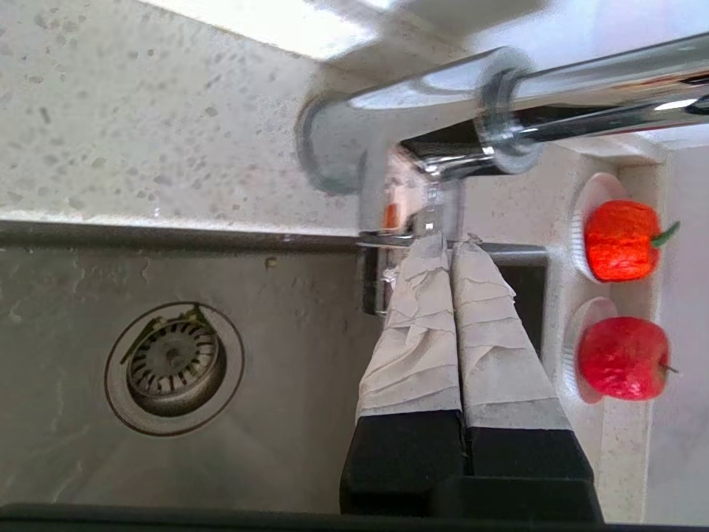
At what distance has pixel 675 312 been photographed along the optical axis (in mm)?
442

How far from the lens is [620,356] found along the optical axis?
0.401 meters

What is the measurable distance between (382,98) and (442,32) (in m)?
0.052

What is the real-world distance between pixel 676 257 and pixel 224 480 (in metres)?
0.471

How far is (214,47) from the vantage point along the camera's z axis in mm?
216

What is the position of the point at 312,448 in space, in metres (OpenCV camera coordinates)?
(-0.042, 0.186, 0.493)

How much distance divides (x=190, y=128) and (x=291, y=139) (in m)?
0.048

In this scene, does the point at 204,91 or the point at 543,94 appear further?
the point at 204,91

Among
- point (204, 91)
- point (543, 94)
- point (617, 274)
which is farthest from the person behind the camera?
point (617, 274)

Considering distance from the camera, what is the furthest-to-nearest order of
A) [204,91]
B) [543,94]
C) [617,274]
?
[617,274], [204,91], [543,94]

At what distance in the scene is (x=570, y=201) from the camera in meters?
0.404

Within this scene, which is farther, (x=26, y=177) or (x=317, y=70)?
(x=317, y=70)

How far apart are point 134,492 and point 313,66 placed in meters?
0.350

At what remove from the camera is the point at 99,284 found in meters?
0.379

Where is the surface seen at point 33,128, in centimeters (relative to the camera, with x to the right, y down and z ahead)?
(-11.3, -4.9, 18.0)

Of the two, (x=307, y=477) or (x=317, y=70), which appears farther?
(x=307, y=477)

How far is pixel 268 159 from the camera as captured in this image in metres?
0.232

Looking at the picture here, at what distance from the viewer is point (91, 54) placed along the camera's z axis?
19.0 centimetres

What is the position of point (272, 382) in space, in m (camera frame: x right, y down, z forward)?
(-0.077, 0.111, 0.465)

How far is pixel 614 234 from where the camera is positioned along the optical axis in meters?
0.399

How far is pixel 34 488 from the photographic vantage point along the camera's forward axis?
35.3 cm

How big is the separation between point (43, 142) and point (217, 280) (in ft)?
0.853

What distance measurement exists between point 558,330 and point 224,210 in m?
0.324
